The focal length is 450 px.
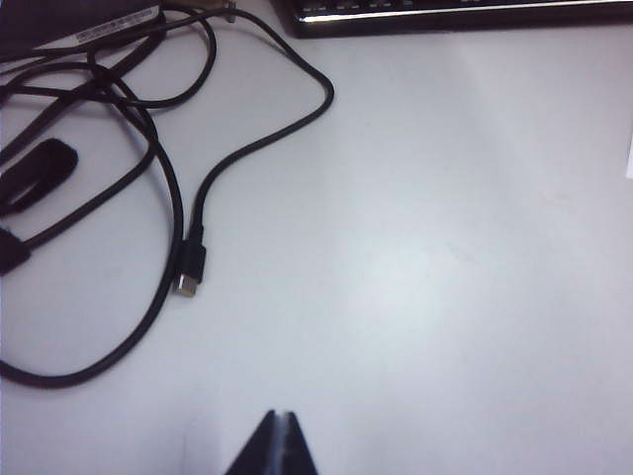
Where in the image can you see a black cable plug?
(191, 276)

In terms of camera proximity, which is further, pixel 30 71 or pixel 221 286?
pixel 30 71

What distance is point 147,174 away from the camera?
0.218 metres

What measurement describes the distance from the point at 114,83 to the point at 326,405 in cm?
20.6

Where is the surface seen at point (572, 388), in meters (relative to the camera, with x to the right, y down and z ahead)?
(0.095, 0.057, 0.173)

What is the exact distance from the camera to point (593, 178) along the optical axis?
0.821ft

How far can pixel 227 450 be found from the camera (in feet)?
0.484

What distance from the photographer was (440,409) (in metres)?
0.163

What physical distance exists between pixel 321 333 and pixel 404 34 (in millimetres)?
246

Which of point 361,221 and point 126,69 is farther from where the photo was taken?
point 126,69

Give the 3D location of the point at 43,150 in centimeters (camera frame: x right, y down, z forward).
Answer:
(-12.7, -4.0, 20.3)

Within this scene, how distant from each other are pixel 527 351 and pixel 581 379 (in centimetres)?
2.1

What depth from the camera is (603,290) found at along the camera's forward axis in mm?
203

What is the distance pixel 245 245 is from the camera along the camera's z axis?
0.651 feet

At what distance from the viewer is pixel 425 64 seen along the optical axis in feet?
1.001

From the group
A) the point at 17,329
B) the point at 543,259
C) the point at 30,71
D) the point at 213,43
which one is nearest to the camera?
the point at 17,329

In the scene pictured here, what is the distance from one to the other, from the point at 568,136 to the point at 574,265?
0.102 metres

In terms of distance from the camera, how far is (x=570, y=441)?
16.0 centimetres
